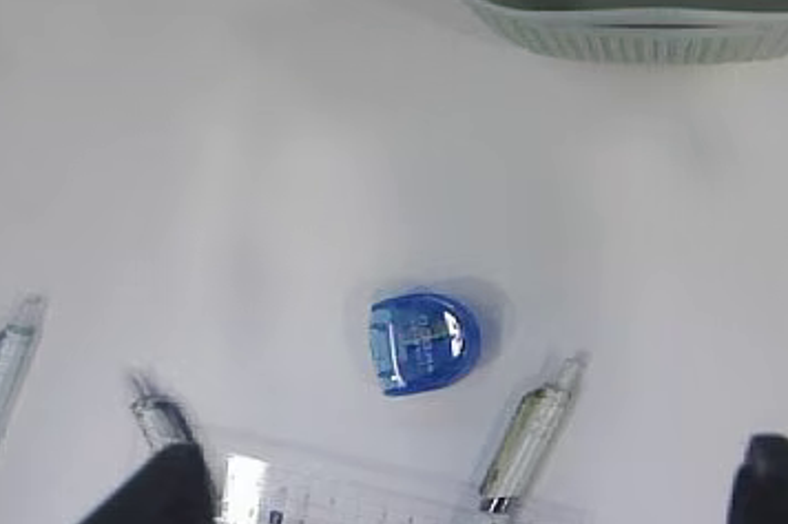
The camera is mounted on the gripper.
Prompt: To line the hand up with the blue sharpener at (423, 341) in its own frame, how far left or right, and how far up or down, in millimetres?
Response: 10 millimetres left, 125 millimetres down

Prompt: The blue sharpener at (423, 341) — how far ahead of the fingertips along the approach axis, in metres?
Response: ~0.249 metres

